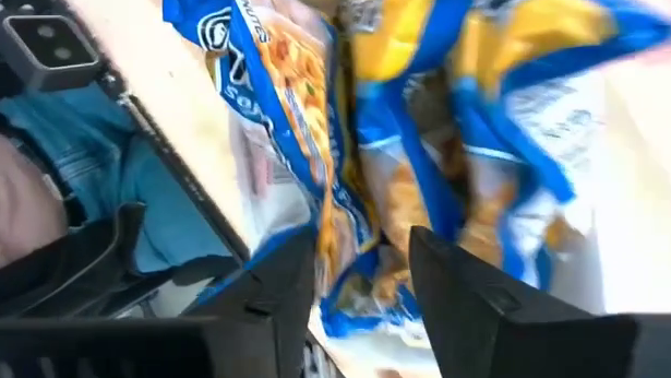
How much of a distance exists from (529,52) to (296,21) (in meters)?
0.067

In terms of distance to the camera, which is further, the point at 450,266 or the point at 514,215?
the point at 514,215

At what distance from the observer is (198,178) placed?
11.95 inches

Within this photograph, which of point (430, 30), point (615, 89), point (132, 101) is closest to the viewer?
point (430, 30)

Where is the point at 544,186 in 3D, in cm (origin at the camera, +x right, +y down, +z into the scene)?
(5.6, -0.1, 9.5)

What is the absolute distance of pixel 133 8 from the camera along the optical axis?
263mm

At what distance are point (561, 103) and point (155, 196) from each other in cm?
49.3

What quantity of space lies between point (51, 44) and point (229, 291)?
0.270m

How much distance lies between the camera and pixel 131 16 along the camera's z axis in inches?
10.48

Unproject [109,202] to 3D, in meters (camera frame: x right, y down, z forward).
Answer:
(-0.319, 0.019, 0.500)

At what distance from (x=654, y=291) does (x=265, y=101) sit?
24.9 cm

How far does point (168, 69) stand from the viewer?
272 millimetres

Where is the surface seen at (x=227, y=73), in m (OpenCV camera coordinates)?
(-0.032, -0.034, 0.104)

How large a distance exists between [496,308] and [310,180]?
61mm

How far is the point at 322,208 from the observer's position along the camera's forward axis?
108 millimetres

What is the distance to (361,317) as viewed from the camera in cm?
14.9

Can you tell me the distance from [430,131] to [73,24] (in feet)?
0.906

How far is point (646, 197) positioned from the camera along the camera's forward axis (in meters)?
0.191

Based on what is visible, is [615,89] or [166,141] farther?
[166,141]

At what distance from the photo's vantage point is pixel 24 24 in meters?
0.232

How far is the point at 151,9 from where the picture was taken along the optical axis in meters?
0.258

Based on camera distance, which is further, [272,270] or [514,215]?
[514,215]

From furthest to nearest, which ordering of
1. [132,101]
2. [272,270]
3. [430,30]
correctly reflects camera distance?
[132,101] → [430,30] → [272,270]
